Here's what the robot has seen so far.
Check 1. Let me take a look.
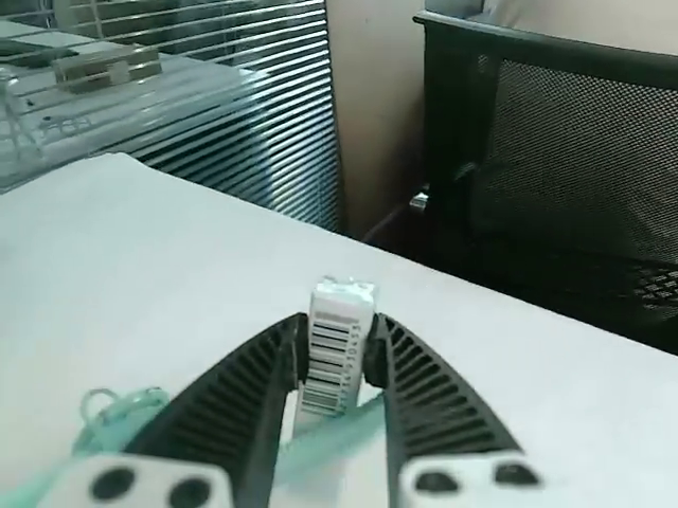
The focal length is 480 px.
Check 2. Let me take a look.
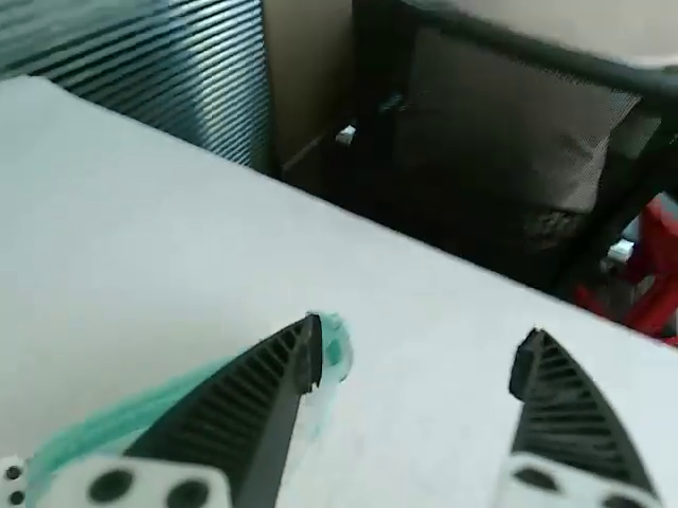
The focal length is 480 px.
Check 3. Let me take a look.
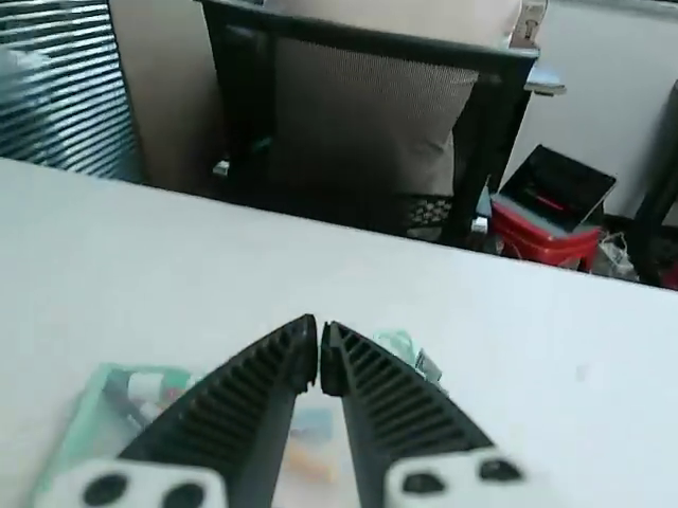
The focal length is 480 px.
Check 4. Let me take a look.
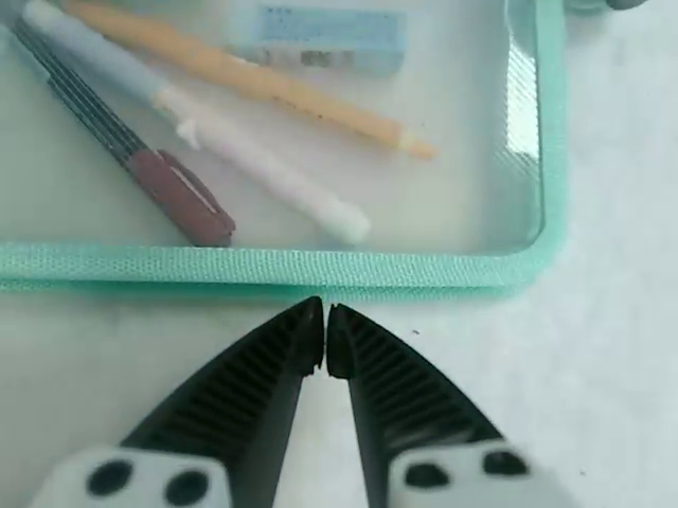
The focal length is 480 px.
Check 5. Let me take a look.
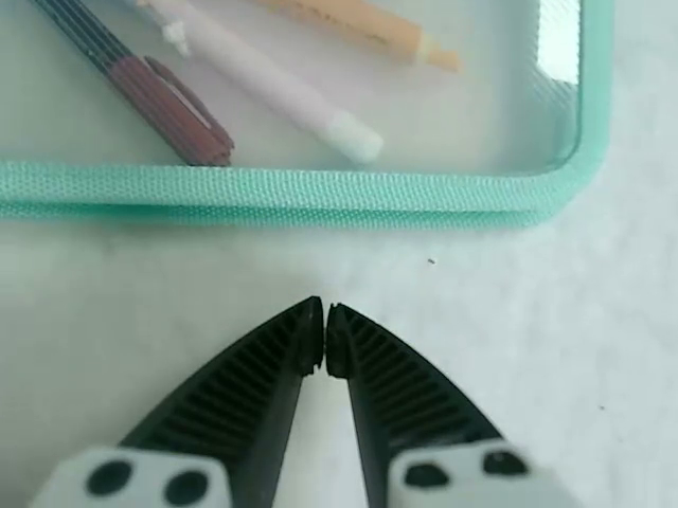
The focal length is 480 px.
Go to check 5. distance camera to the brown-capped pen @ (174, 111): 0.146 meters
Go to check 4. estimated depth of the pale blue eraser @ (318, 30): 0.178 meters
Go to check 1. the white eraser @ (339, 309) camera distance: 0.130 meters
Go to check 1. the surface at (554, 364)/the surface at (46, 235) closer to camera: The surface at (554, 364)
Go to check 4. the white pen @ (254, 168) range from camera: 0.168 meters
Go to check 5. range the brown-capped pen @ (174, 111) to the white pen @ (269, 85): 0.030 meters
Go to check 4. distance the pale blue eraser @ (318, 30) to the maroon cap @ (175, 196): 0.081 meters
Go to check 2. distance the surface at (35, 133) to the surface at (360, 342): 0.445 meters
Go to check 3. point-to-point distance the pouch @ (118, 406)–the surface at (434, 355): 0.260 meters
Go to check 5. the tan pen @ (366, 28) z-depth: 0.154 meters
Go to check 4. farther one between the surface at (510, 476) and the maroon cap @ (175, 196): The maroon cap @ (175, 196)
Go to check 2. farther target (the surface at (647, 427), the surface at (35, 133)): The surface at (35, 133)
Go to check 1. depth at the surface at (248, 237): 0.496 meters
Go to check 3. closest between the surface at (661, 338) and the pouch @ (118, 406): The pouch @ (118, 406)
